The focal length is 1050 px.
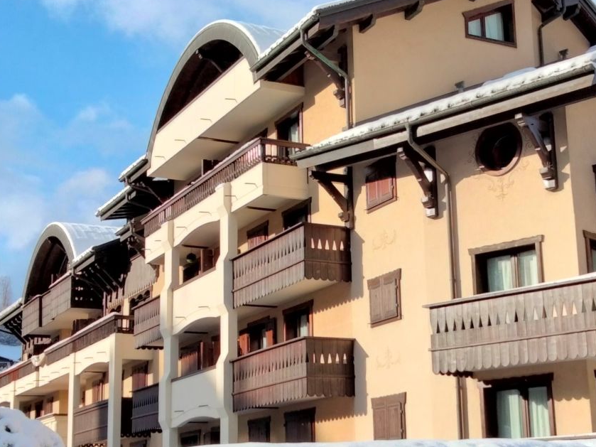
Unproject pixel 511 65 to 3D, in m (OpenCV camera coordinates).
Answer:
(5.29, -3.92, 25.84)

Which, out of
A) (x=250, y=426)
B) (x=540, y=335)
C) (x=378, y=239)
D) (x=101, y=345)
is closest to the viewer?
(x=540, y=335)

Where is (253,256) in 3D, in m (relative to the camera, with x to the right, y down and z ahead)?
(-1.09, 0.81, 26.29)

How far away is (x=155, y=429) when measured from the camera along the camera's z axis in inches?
1254

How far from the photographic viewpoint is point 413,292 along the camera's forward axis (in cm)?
2238

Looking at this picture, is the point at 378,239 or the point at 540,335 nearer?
the point at 540,335

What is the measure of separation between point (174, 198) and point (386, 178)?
9449 millimetres

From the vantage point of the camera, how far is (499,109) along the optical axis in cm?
2042

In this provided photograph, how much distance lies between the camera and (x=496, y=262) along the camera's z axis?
853 inches

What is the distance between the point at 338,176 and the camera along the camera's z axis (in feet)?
81.5

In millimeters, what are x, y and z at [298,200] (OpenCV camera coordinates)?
(28, -587, 26292)

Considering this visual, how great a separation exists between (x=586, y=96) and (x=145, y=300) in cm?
1811

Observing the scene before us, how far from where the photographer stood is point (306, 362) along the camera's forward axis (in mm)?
23172

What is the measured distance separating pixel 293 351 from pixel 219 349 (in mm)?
6726

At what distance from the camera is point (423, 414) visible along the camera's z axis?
2169cm

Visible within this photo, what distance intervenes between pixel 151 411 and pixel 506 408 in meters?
14.0

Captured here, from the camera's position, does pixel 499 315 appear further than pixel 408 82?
No

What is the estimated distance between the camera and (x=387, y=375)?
74.7 feet

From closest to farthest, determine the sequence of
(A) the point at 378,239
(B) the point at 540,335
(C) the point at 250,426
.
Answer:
(B) the point at 540,335 < (A) the point at 378,239 < (C) the point at 250,426

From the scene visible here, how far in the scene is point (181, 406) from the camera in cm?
2957

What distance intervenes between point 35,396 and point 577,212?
3684cm

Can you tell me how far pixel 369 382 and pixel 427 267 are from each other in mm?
3080

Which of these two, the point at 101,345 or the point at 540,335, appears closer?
the point at 540,335
